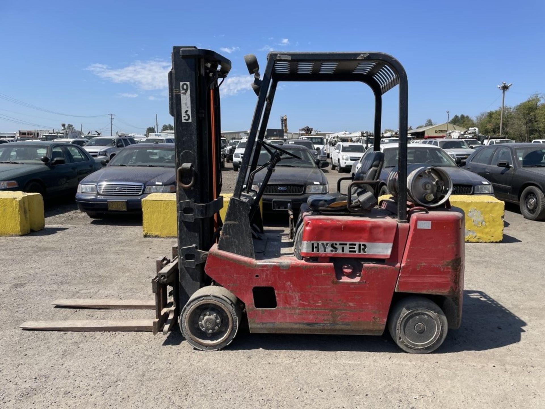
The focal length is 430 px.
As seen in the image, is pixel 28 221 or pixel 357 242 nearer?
pixel 357 242

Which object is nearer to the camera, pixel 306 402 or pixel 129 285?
pixel 306 402

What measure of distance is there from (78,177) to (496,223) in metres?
9.97

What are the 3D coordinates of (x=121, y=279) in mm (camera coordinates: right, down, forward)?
(-1955, 967, 5574)

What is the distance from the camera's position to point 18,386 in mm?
3154

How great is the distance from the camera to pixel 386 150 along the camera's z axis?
1027 cm

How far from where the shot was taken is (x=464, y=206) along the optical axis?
7504mm

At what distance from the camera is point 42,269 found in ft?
19.4

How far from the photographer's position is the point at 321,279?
3557 millimetres

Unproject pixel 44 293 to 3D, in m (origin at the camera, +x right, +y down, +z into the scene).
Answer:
(-2.66, 1.04, 5.03)

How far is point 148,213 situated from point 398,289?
17.1 ft

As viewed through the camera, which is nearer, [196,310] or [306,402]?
[306,402]

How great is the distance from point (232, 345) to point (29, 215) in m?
5.90

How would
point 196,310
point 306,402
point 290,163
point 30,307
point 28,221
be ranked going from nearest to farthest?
point 306,402 < point 196,310 < point 30,307 < point 28,221 < point 290,163

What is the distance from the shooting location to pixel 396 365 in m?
3.52

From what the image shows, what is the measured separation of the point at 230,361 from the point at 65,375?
1.27 metres

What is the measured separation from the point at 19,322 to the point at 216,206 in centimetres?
230

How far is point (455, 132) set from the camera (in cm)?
4800

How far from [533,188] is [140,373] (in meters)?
9.57

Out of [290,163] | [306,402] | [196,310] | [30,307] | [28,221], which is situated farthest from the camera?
[290,163]

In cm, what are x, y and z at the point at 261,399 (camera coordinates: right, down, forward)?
(-8, 137, 304)

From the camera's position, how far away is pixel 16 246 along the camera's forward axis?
23.1 ft

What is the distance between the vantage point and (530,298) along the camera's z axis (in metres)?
5.05
